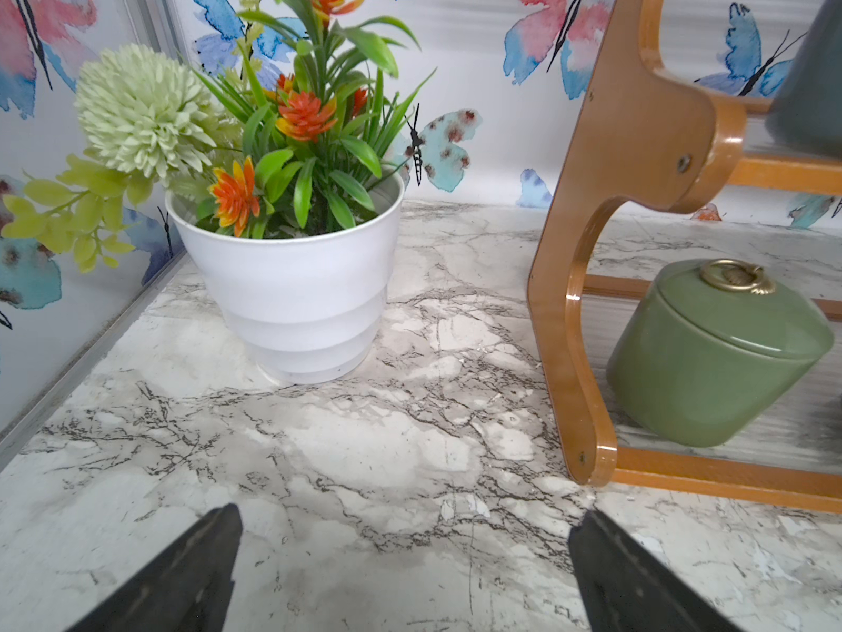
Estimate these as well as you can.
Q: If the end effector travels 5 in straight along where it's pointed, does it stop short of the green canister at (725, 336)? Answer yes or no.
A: No
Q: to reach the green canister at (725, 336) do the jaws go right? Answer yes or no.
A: Yes
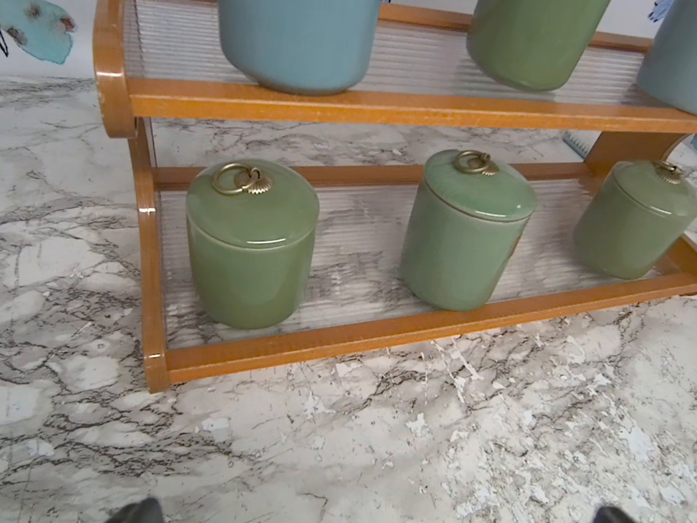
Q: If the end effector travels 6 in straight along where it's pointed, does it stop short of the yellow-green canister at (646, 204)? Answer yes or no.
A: Yes
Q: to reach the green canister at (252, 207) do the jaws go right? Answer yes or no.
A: No
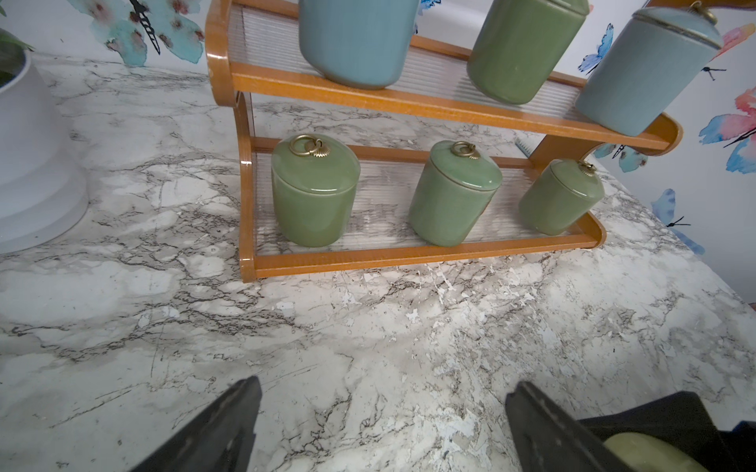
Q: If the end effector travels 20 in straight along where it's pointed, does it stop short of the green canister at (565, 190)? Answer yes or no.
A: No
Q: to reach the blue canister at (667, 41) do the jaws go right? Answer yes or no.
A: Yes
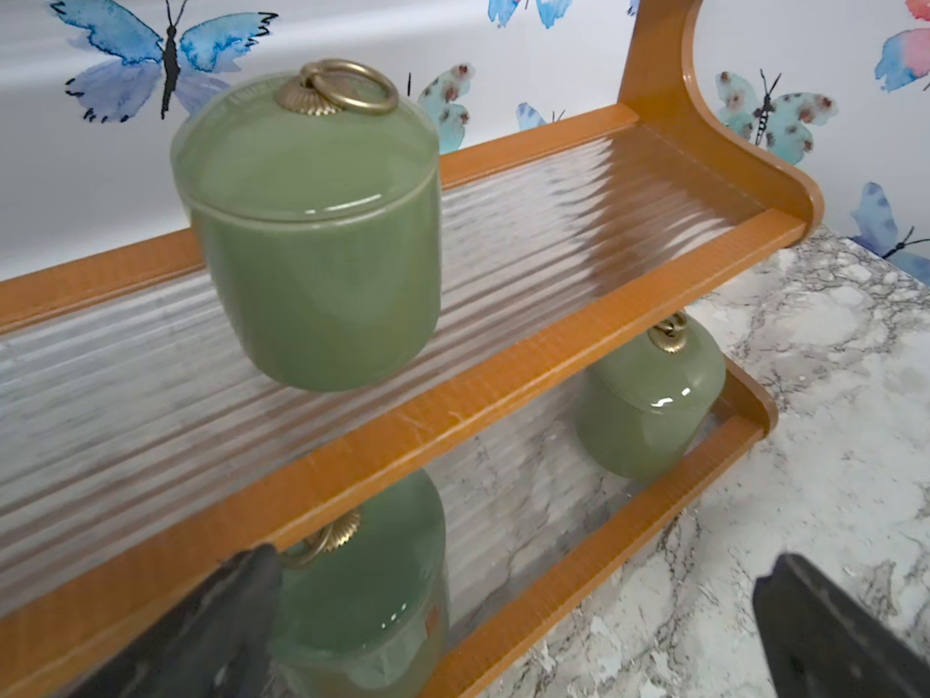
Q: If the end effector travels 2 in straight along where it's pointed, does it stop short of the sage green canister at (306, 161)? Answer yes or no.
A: Yes
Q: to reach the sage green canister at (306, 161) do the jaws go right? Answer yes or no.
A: No
